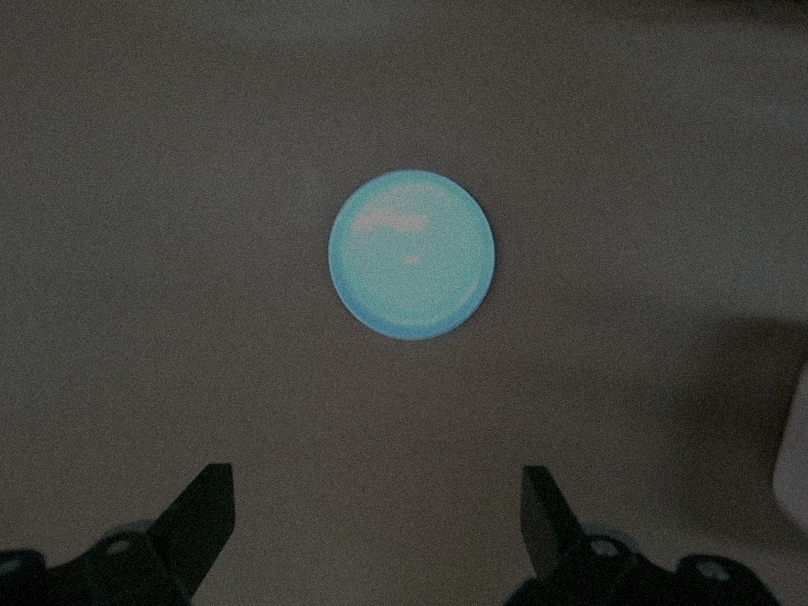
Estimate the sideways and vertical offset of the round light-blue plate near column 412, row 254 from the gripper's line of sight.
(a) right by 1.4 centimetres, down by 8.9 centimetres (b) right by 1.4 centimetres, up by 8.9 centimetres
b
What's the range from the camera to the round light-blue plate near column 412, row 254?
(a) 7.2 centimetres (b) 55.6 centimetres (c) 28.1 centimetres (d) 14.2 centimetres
b
